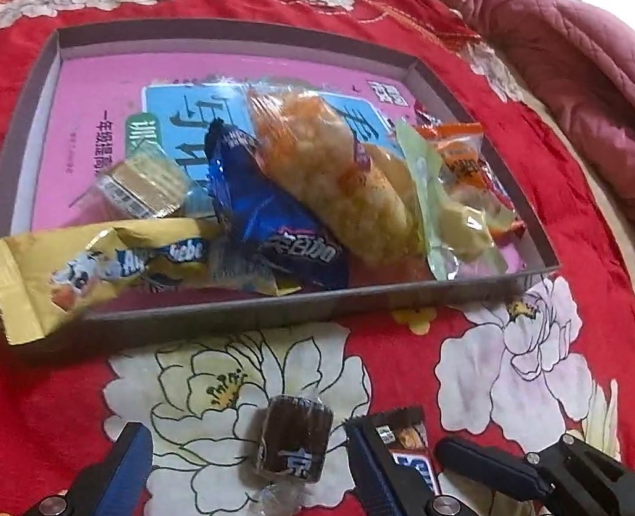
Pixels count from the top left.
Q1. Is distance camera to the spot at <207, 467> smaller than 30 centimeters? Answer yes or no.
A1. yes

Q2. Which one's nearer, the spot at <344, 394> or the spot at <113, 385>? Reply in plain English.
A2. The spot at <113, 385>, I think.

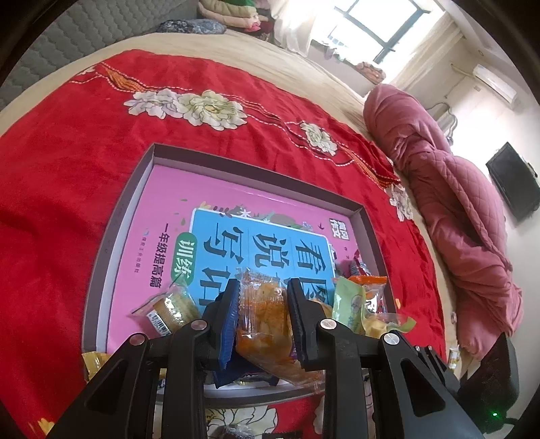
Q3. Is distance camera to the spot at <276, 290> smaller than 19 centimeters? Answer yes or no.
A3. yes

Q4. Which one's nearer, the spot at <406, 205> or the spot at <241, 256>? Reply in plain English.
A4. The spot at <241, 256>, I think.

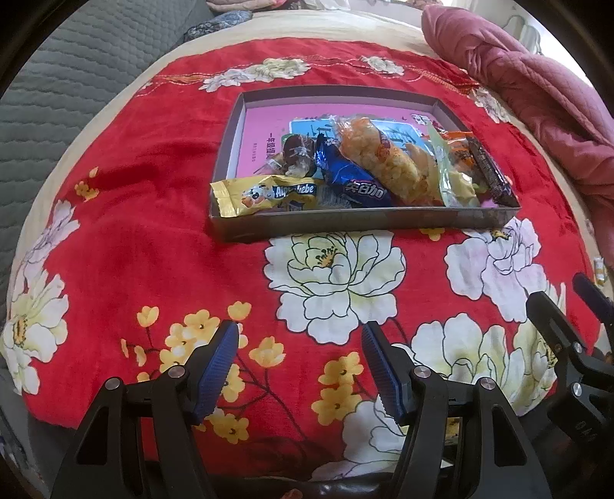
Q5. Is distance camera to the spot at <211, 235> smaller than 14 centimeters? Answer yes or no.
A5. no

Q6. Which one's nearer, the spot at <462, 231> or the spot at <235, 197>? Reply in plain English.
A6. The spot at <235, 197>, I think.

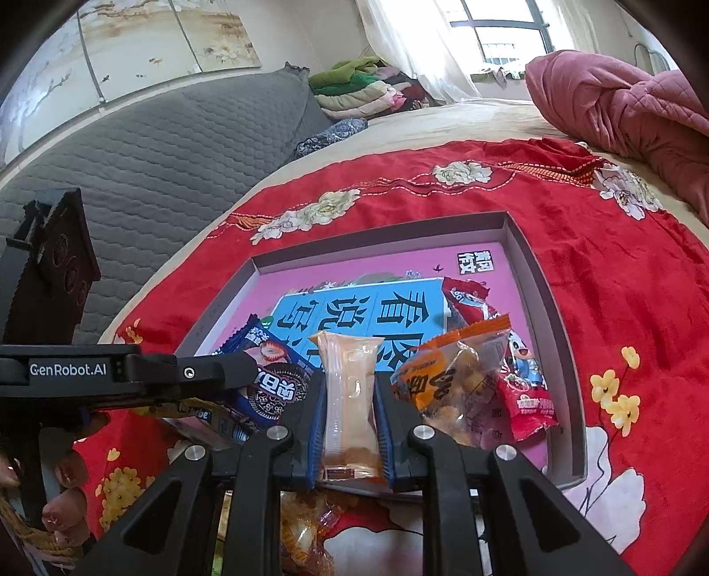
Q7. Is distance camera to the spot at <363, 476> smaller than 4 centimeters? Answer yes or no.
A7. no

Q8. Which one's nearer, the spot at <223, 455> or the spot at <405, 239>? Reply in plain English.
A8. The spot at <223, 455>, I think.

